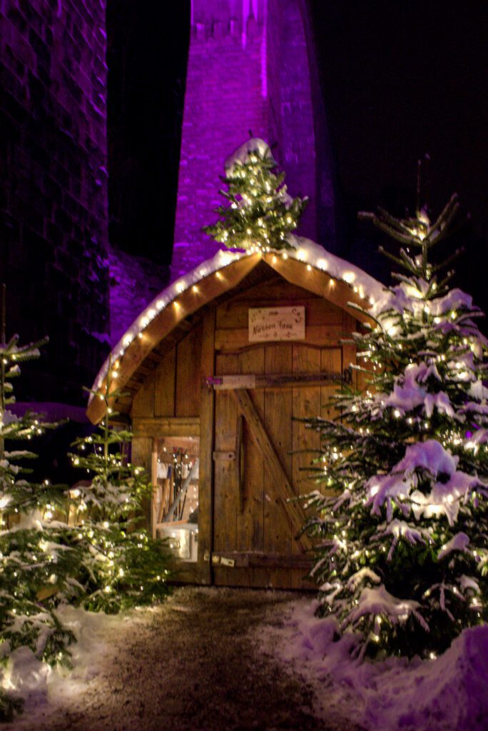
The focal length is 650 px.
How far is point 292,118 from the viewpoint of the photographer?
1744cm

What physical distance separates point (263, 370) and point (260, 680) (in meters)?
4.22

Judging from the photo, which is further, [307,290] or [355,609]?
[307,290]

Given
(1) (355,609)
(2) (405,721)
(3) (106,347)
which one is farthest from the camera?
(3) (106,347)

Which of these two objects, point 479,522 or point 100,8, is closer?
point 479,522

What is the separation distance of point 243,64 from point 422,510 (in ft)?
40.6

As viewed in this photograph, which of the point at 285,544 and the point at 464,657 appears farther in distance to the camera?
the point at 285,544

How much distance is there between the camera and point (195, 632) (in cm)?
584

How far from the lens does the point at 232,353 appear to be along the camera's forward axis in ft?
27.4

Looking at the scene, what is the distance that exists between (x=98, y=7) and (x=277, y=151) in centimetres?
516

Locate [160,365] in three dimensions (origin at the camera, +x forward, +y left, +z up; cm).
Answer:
(861, 110, 0)

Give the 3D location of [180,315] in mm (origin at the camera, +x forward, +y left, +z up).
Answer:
(7863, 772, 608)

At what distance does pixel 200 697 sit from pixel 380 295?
13.5ft

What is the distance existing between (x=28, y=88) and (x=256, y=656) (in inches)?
360

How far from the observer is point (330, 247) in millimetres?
19812

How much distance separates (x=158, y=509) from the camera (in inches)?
419

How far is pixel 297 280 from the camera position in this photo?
757 centimetres

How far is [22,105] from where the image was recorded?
10.1 metres

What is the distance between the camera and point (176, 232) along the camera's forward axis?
47.1ft

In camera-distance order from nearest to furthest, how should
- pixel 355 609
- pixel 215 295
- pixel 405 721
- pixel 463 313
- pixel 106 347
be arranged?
pixel 405 721 → pixel 355 609 → pixel 463 313 → pixel 215 295 → pixel 106 347

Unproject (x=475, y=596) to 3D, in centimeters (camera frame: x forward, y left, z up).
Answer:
(471, -168, -167)

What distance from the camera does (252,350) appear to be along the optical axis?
8281mm

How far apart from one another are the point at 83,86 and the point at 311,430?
8.41m
